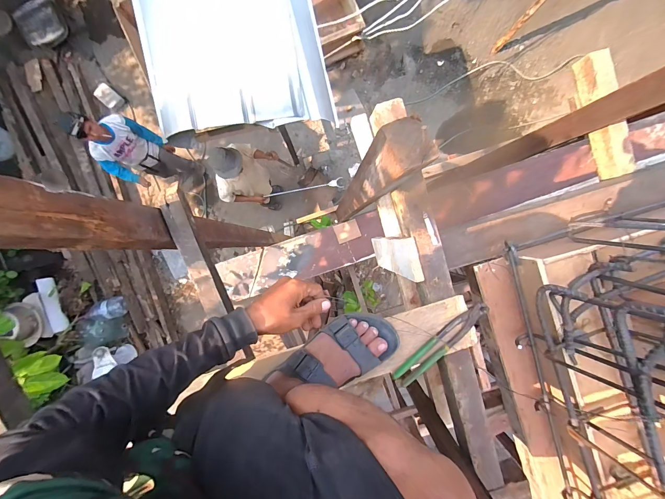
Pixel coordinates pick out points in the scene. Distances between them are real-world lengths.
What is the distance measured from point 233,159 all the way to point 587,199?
1.96 m

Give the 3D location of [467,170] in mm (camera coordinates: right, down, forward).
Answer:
(657, -386, 1418)

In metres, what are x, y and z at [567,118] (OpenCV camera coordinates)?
(0.648, -0.360, 0.803)

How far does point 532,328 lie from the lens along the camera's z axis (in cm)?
62.5

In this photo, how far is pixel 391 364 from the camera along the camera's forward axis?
55.6 centimetres

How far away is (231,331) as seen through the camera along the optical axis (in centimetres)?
35.3

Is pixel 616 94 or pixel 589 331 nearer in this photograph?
pixel 589 331

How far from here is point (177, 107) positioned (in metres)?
1.52

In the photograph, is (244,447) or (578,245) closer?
(244,447)

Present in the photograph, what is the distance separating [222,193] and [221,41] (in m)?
1.02

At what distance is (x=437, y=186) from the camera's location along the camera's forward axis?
1.49m

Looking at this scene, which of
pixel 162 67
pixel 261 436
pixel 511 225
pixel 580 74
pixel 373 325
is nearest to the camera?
pixel 261 436

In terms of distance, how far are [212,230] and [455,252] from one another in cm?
62.4

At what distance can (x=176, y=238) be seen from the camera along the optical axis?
560mm

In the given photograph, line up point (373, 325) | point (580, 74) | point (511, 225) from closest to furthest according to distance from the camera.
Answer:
point (373, 325)
point (511, 225)
point (580, 74)

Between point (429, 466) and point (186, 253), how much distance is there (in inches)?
20.67

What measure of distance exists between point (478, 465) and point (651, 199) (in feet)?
2.19

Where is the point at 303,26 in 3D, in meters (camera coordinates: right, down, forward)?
(-0.160, -1.236, 1.616)

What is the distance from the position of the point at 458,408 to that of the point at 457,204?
1.12 meters

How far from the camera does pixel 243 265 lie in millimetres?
1540

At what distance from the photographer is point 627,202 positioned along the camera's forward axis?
633 mm

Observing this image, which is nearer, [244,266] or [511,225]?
[511,225]

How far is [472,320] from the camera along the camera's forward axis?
0.55 meters
